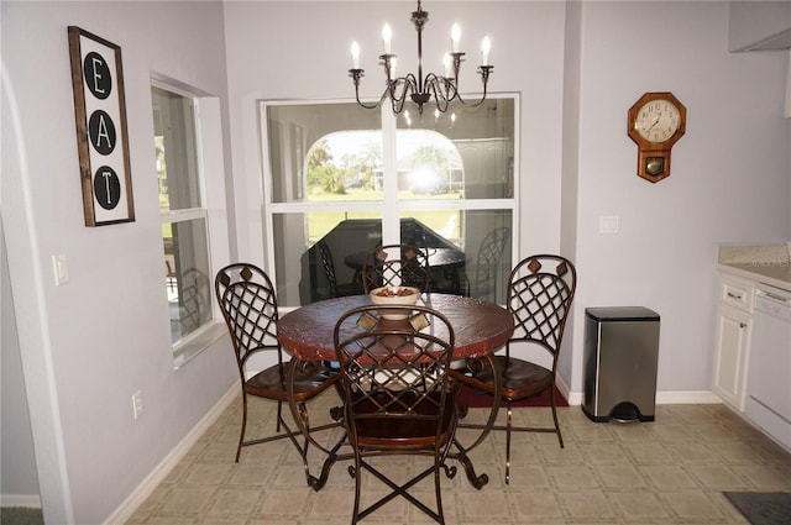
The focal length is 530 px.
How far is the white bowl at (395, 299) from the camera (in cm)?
255.3
